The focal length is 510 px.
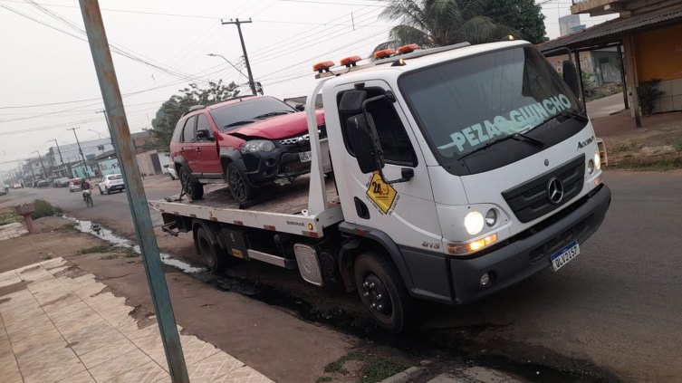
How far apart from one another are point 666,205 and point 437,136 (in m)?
4.64

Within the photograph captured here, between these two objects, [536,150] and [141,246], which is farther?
[536,150]

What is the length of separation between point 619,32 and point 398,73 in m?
11.7

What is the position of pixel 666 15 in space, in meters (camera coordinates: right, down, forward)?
(8.04, -4.34, 12.55)

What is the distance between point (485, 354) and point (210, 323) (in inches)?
127

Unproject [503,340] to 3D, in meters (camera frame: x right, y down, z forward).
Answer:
(1.38, 1.27, 4.32)

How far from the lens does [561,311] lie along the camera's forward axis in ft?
14.8

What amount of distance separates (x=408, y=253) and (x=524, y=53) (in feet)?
7.17

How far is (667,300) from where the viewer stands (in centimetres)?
424

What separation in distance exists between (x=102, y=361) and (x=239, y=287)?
2.73 m

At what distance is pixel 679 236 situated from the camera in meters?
5.57

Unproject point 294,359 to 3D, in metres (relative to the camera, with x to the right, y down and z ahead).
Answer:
(-0.41, 1.51, 4.54)

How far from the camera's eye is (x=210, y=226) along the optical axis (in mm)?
8195

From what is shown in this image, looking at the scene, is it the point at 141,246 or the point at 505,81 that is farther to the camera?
the point at 505,81

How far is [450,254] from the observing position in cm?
388

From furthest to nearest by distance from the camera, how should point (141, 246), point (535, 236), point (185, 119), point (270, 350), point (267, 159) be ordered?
point (185, 119), point (267, 159), point (270, 350), point (535, 236), point (141, 246)

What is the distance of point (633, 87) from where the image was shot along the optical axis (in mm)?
15562

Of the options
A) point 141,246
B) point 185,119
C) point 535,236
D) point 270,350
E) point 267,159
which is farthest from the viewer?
point 185,119

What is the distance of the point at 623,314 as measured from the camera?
419 cm

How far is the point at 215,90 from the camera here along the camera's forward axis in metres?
38.0

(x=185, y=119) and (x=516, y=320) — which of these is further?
(x=185, y=119)

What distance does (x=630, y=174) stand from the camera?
9.56 m

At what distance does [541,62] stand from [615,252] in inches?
91.0
